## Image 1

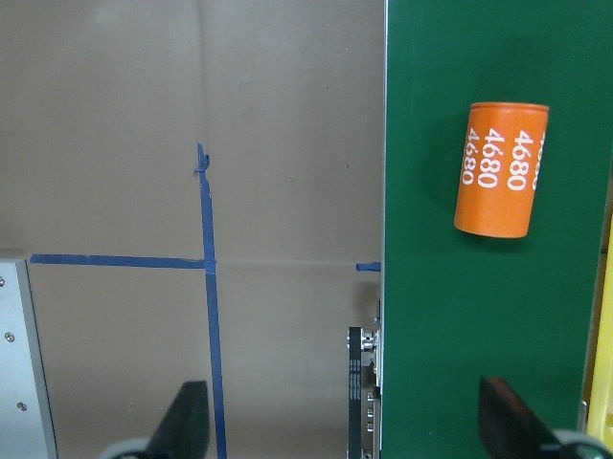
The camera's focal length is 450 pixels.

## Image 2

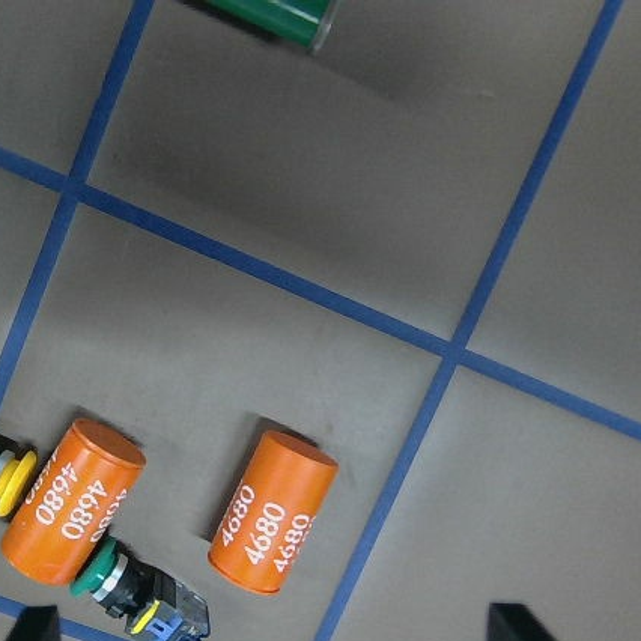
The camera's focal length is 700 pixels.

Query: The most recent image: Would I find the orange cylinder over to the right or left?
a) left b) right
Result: a)
